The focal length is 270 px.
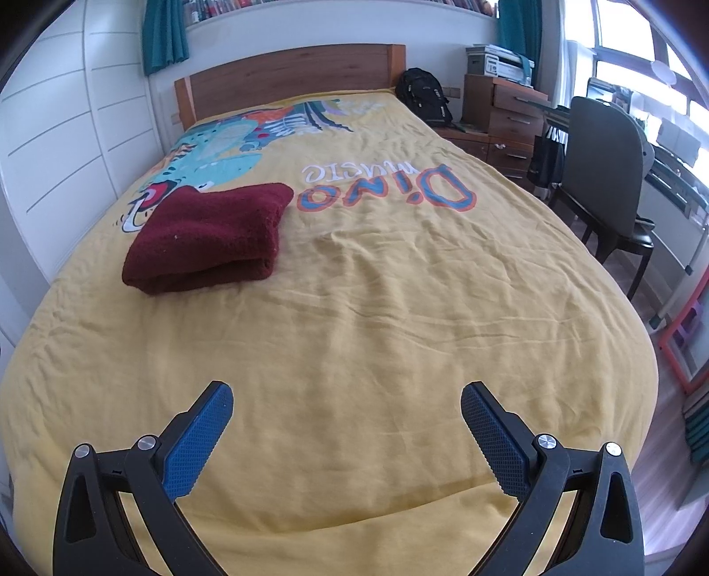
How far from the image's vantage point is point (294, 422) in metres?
0.214

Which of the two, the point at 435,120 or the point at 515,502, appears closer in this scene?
the point at 515,502

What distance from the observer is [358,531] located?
0.496 ft

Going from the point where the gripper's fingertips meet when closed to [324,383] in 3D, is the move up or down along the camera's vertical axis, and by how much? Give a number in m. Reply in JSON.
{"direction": "down", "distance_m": 0.037}

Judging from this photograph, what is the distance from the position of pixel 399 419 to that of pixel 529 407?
12.8 centimetres

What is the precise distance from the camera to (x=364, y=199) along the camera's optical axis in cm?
45.3

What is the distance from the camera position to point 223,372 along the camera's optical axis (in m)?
0.249

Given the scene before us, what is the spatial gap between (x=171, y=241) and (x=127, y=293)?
5.67 inches

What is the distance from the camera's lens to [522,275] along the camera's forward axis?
0.312m

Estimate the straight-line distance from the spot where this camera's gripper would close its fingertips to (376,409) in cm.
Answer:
10.8

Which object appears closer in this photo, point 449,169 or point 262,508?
point 262,508

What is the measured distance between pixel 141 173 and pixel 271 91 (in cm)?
96.3

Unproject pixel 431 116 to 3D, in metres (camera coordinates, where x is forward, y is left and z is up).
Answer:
(1.291, -0.484, 1.089)

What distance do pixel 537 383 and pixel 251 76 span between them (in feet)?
6.235

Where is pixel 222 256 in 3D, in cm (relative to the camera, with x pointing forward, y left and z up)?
(30.6, 15.4, 5.6)

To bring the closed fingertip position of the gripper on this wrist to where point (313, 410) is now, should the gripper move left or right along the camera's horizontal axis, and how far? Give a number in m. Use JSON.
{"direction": "left", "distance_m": 0.032}

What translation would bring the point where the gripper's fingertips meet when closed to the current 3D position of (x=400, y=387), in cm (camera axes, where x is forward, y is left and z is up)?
(10.2, -4.4, -3.9)

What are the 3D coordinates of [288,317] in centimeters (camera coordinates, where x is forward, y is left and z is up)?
(28.9, 6.5, -1.6)

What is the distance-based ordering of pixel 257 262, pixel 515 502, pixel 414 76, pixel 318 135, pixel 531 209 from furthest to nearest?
pixel 414 76 → pixel 318 135 → pixel 531 209 → pixel 257 262 → pixel 515 502

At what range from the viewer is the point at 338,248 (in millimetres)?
359

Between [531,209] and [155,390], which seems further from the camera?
[531,209]

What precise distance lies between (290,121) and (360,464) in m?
1.379

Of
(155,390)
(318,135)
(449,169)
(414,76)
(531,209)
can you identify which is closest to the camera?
(155,390)

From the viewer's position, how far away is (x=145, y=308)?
31.2cm

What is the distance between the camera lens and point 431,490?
6.77 inches

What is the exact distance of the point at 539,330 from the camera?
0.257 metres

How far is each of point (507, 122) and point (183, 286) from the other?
1.845 metres
